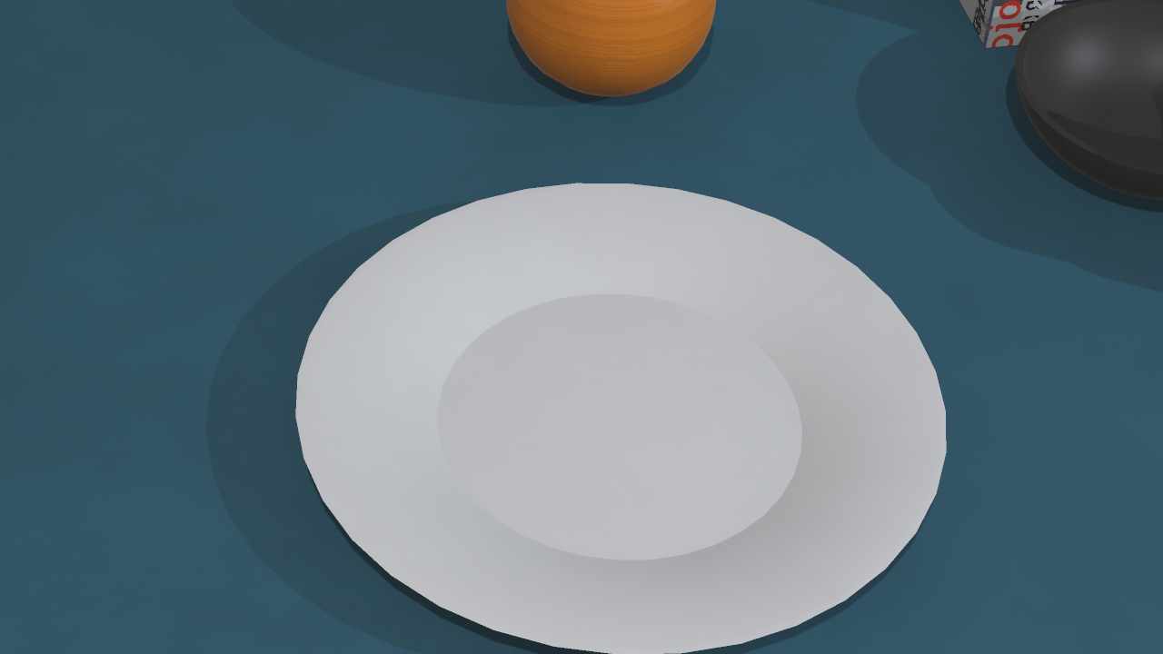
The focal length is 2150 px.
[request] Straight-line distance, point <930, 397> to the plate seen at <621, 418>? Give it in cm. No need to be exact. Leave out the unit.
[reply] 10
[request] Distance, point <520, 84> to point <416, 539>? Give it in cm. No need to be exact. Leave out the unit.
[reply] 23
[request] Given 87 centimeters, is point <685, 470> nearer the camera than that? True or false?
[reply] True
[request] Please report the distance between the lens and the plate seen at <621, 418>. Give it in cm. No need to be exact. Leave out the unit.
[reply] 66
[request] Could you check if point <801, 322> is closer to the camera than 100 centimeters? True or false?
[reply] True
